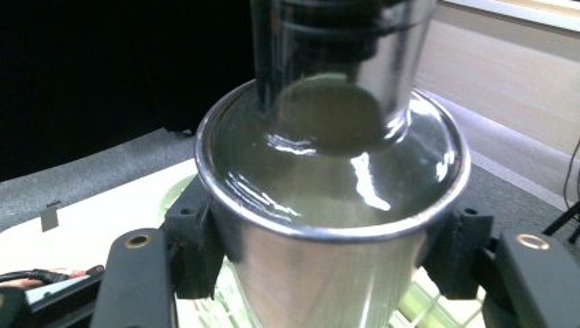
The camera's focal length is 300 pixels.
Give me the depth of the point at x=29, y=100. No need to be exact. About 111 cm
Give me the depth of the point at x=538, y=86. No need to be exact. About 123 cm
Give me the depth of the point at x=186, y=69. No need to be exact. About 134 cm
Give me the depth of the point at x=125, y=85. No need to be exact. About 125 cm
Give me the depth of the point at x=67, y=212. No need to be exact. About 45 cm
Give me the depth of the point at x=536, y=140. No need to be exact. About 131 cm
